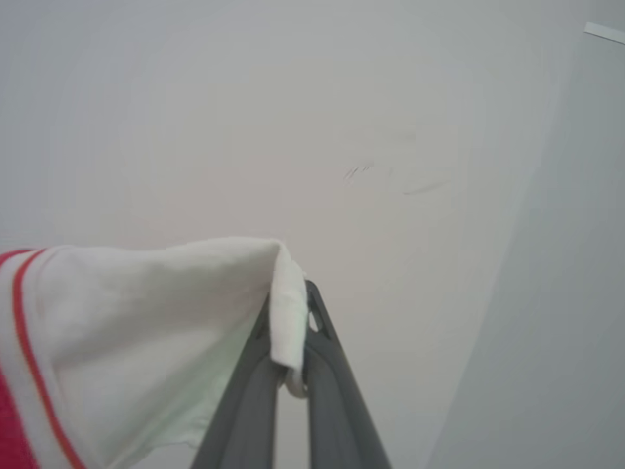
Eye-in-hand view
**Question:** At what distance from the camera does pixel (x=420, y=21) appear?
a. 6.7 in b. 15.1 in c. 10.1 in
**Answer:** b. 15.1 in

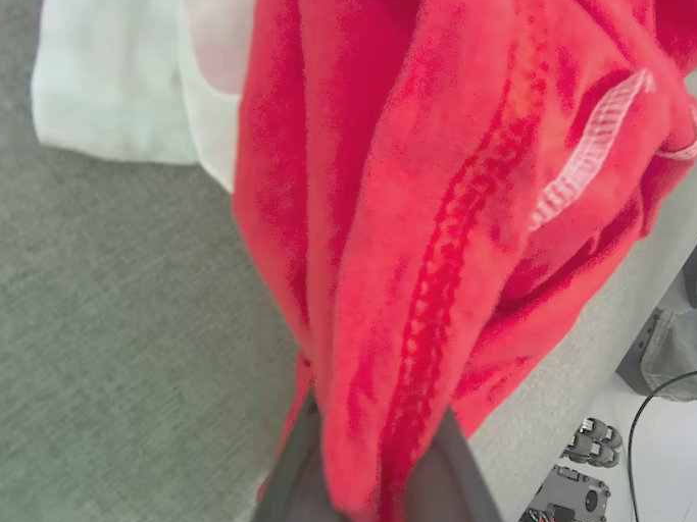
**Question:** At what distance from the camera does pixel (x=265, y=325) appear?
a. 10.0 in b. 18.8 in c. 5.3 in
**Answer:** c. 5.3 in

